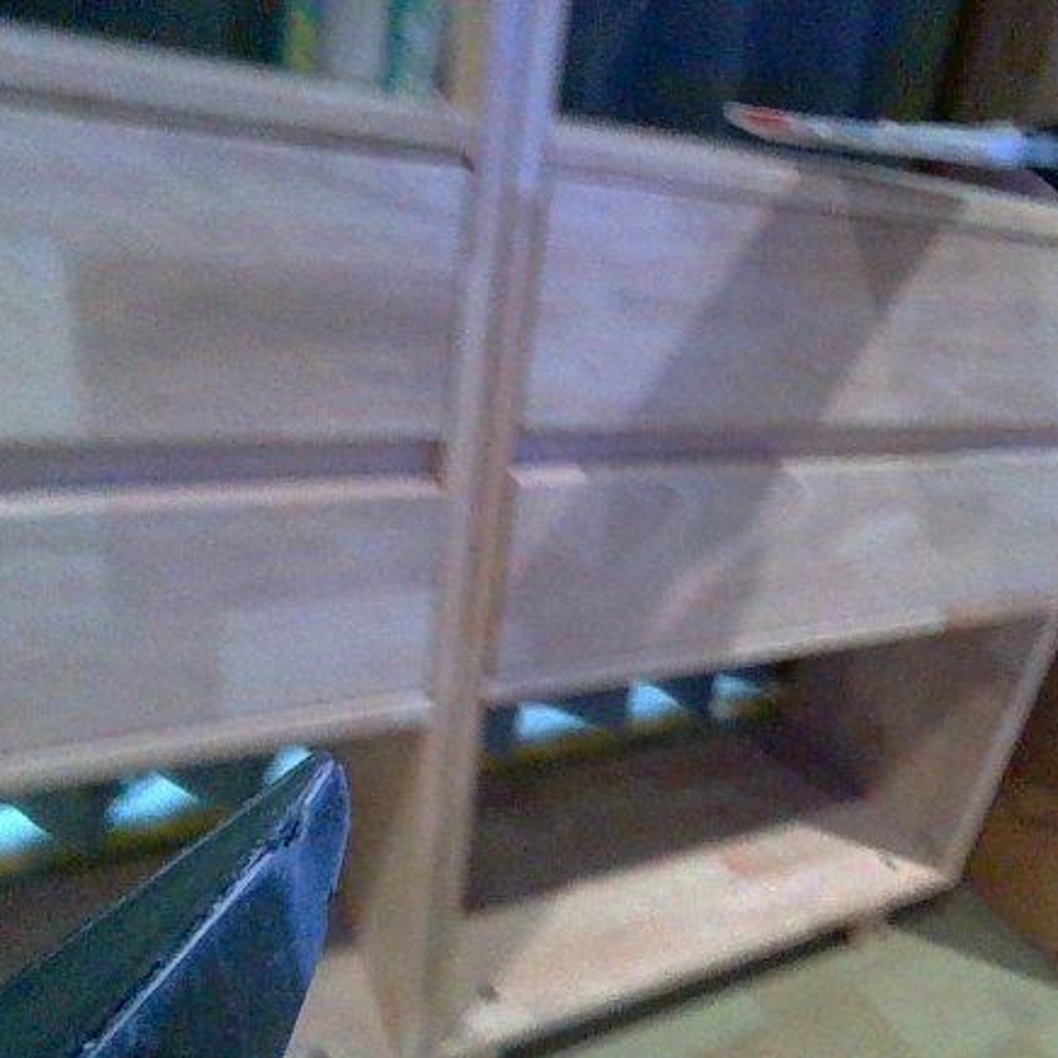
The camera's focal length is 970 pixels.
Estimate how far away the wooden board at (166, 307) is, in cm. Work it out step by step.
Actual size ~ 12.9 cm
Opposite edges: (166, 129), (166, 442)
Size in pixels = 442 - 129 = 313 px
Distance from the camera = focal length * actual size / size in pixels = 970 * 12.9 / 313 = 40.0 cm
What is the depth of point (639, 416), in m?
0.555
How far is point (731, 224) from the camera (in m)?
0.523
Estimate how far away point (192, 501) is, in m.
0.448
